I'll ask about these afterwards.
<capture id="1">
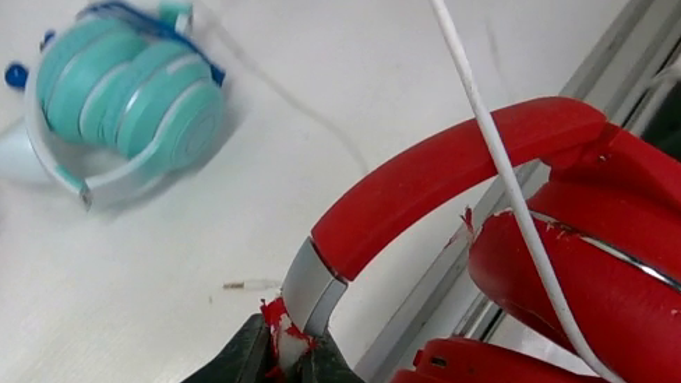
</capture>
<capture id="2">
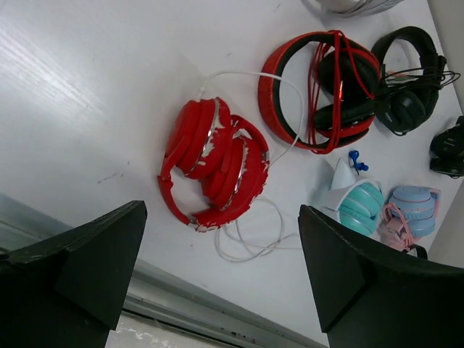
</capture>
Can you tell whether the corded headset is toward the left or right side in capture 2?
right
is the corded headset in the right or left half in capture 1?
left
